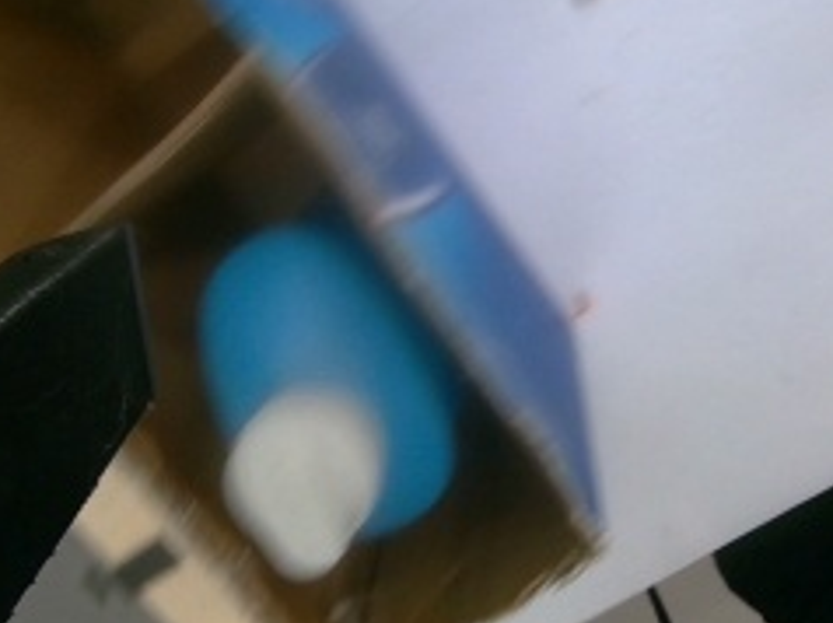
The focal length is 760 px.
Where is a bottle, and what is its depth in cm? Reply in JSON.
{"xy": [334, 390], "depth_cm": 17.4}
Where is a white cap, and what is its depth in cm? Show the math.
Pixel: (302, 474)
Edge pixels: (266, 550), (343, 397)
Apparent span = sqrt((343 - 266)**2 + (550 - 397)**2) = 171 px
Actual span ~ 3.5 cm
Distance = focal length * actual span / apparent span = 760 * 3.5 / 171 = 15.6 cm
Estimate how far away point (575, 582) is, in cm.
38.4
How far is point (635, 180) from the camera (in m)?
0.335
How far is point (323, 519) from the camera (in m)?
0.155
